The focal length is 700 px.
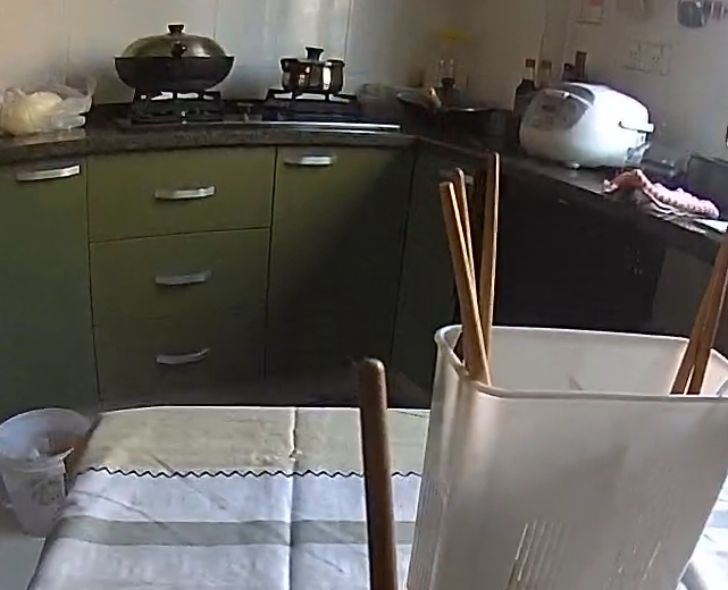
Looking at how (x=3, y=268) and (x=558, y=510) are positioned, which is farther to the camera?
(x=3, y=268)

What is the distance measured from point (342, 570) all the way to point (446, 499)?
12.8cm

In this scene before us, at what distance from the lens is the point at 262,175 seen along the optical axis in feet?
5.754

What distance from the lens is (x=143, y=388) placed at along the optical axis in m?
1.807

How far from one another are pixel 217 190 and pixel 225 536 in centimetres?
141.4

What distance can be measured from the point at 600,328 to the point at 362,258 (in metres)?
0.798

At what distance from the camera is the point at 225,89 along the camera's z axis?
7.005ft

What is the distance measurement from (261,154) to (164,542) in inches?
57.13

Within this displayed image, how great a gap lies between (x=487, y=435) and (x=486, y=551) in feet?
0.197

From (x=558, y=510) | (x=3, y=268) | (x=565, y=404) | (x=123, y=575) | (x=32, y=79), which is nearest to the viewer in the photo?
(x=565, y=404)

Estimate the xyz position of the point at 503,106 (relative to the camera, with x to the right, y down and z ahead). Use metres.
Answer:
(0.445, -0.637, 2.226)

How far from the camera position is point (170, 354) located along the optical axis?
181.0 centimetres

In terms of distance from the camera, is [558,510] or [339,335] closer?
[558,510]

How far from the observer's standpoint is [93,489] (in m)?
0.416

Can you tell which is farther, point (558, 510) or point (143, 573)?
point (143, 573)

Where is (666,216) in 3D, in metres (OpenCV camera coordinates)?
(0.542, -0.166, 1.196)

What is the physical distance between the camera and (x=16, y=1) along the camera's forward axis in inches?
69.59

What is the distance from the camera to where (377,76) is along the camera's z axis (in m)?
2.360

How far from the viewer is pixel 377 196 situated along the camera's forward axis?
1.911 meters

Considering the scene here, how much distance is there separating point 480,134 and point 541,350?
1.740 meters

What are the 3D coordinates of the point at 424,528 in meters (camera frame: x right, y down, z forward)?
(0.028, 0.106, 0.307)

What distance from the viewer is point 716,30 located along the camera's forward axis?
1.615m

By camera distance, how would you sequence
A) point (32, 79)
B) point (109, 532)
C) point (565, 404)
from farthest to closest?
point (32, 79) > point (109, 532) > point (565, 404)
